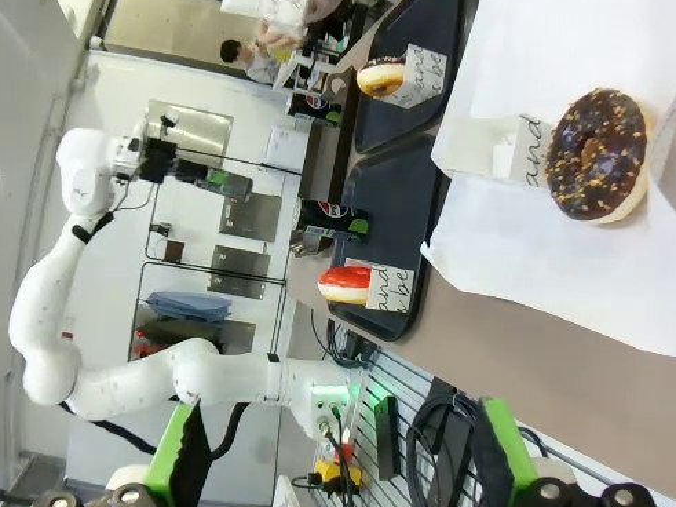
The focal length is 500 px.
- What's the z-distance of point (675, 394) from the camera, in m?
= 0.227
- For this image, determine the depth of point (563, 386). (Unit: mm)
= 308
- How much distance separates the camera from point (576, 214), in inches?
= 11.1
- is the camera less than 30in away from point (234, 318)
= no
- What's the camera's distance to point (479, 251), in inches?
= 15.3
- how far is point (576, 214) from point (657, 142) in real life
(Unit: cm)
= 6.8
